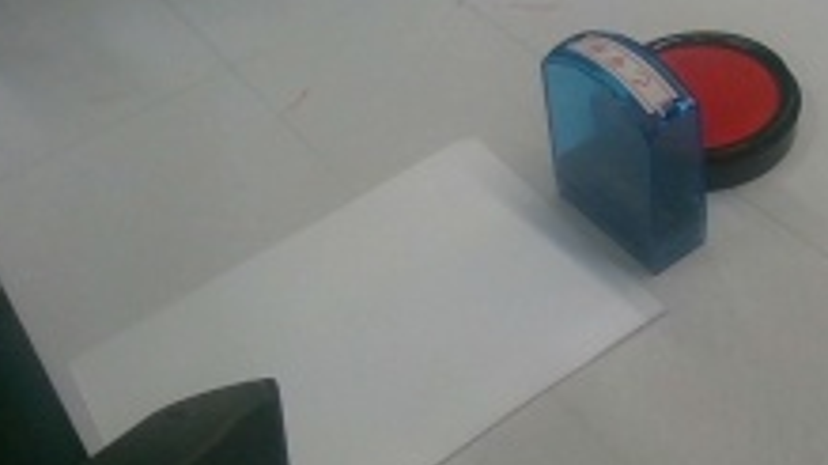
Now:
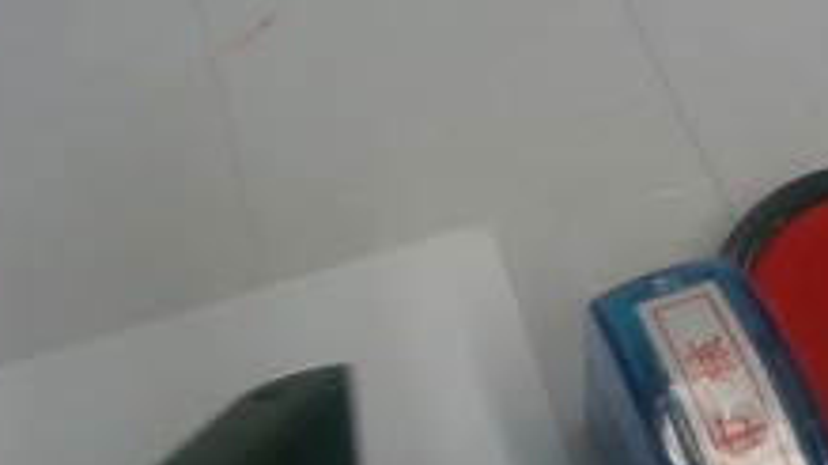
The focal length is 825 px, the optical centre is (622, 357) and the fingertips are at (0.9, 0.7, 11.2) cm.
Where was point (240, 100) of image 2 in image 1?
[305, 128]
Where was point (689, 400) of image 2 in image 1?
[595, 58]
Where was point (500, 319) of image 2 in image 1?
[496, 169]
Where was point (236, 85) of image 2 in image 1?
[300, 123]
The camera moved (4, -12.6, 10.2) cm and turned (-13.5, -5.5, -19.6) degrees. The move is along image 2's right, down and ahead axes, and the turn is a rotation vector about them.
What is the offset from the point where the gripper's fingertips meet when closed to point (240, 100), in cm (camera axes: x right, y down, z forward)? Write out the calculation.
Match in image 1: (305, 128)
Lens distortion: small
Without the rotation = (305, 128) rotated by (13.5, 5.5, 19.6) degrees = (498, -179)
Parallax in y = -179 - 100 = -279 px
Pixels from centre = -179 - 357 = -536 px
Depth = (focal length * move down - pixels from centre * move ahead) / parallax = (825 * (-12.6) - (-536) * 10.2) / (-279) = (-10395 - (-5467.2)) / (-279) = -4927.8 / (-279) = 17.7 cm
Right of the camera = (x - centre x) * depth / focal length = (240 - 622) * 17.7 / 825 = -8.2 cm
Down from the camera = (y - centre y) * depth / focal length = (100 - 357) * 17.7 / 825 = -5.5 cm
From the fingertips = (right, down, depth) - fingertips = (-8.2, -5.5, 17.7) - (0.9, 0.7, 11.2) = (-9.1, -6.2, 6.5) cm
Between the fingers? no
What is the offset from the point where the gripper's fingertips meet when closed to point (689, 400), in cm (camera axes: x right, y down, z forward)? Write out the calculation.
Match in image 1: (595, 58)
Lens distortion: small
Without the rotation = (595, 58) rotated by (13.5, 5.5, 19.6) degrees = (826, -163)
Parallax in y = -163 - 400 = -563 px
Pixels from centre = -163 - 357 = -520 px
Depth = (focal length * move down - pixels from centre * move ahead) / parallax = (825 * (-12.6) - (-520) * 10.2) / (-563) = (-10395 - (-5304)) / (-563) = -5091 / (-563) = 9.0 cm
Right of the camera = (x - centre x) * depth / focal length = (689 - 622) * 9.0 / 825 = 0.7 cm
Down from the camera = (y - centre y) * depth / focal length = (400 - 357) * 9.0 / 825 = 0.5 cm
From the fingertips = (right, down, depth) - fingertips = (0.7, 0.5, 9.0) - (0.9, 0.7, 11.2) = (-0.2, -0.2, -2.2) cm
Between the fingers? yes
